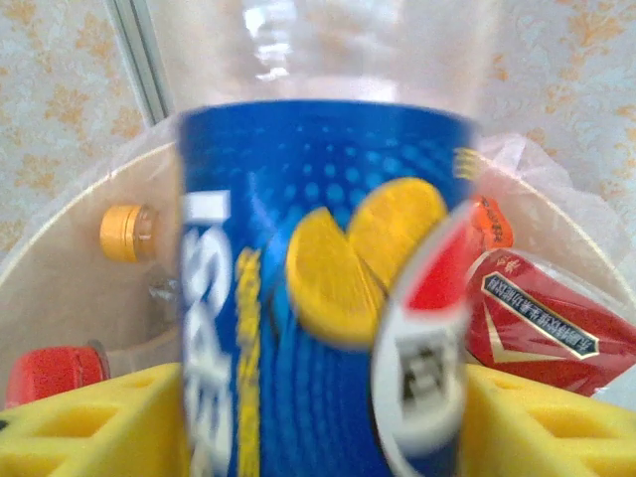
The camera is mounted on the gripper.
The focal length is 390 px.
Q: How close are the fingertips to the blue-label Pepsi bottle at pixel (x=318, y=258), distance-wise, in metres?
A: 0.044 m
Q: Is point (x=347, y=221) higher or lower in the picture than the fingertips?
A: higher
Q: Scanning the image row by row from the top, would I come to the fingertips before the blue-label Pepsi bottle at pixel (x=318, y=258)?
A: no
